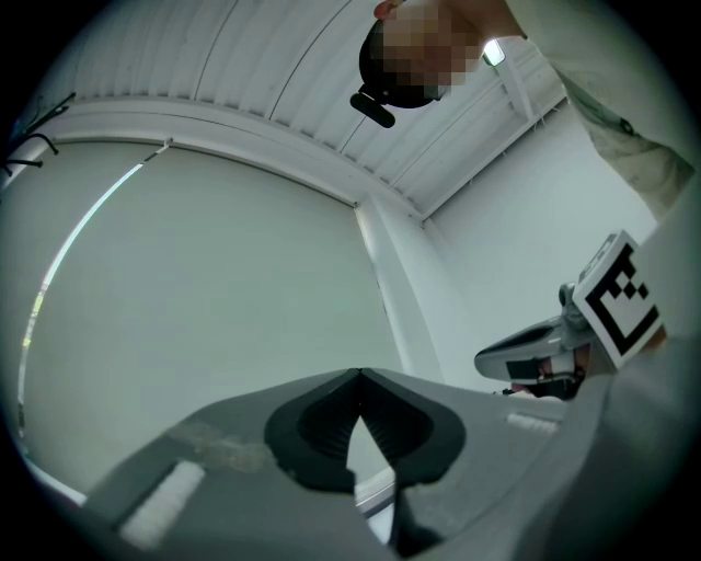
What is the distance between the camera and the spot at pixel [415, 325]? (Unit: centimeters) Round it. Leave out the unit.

85

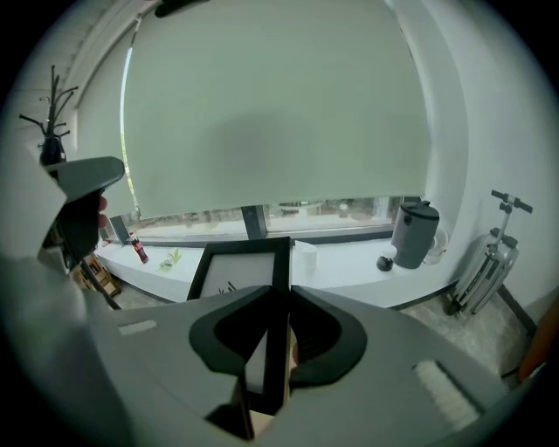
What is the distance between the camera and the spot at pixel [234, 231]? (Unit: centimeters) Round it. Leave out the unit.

82

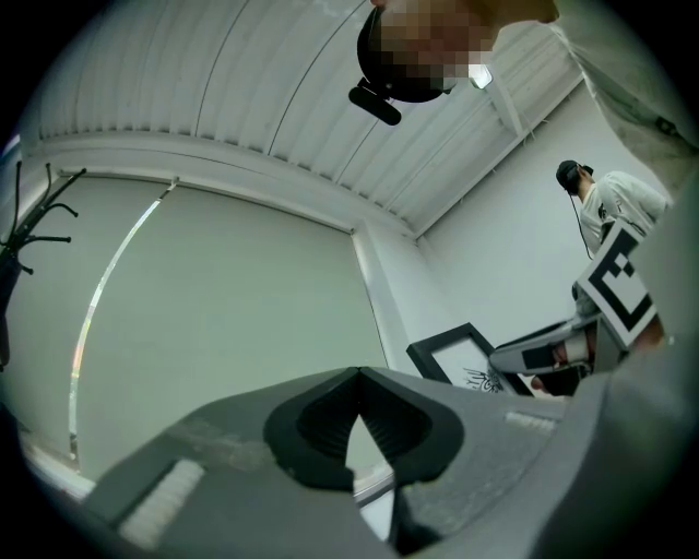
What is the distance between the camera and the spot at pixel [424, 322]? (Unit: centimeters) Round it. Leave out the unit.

118

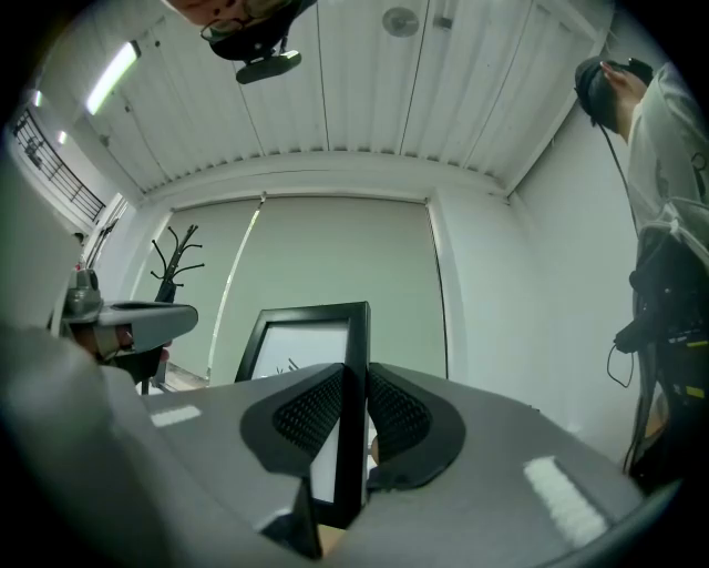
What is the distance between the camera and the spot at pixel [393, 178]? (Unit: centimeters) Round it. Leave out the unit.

141

